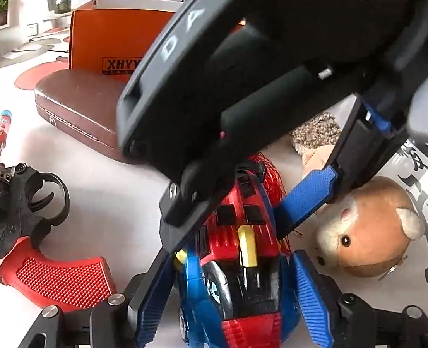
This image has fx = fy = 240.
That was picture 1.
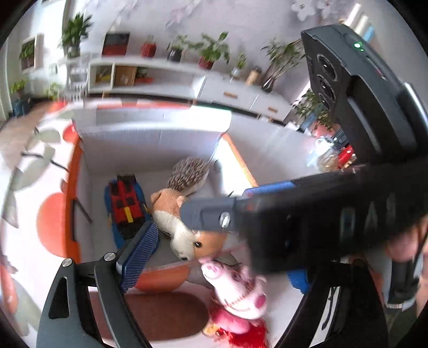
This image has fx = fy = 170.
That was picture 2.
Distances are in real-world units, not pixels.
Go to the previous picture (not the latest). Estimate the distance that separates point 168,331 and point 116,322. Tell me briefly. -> The estimated distance from point 116,322 to point 168,331 is 9.0 cm.
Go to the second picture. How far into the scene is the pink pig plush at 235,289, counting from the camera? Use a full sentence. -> The pink pig plush at 235,289 is at a depth of 16.4 cm.
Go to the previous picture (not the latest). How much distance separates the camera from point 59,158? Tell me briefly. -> The distance between the lens and point 59,158 is 21.3 cm.
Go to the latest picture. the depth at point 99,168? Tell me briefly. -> Point 99,168 appears at a camera distance of 22.2 cm.
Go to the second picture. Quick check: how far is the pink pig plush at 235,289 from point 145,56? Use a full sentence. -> Going straight from the pink pig plush at 235,289 to point 145,56 covers 132.3 cm.
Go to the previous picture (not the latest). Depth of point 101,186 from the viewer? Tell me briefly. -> Looking through the camera, point 101,186 is about 20.4 cm away.
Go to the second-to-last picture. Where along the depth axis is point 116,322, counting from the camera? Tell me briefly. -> Looking through the camera, point 116,322 is about 6.5 cm away.
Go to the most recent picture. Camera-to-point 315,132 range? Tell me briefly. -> By my estimate, point 315,132 is 186.3 cm from the camera.
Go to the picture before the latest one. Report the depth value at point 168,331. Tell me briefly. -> The range from the camera to point 168,331 is 13.5 cm.
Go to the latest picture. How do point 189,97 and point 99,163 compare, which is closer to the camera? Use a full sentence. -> Between point 189,97 and point 99,163, the one that comes first in depth is point 99,163.
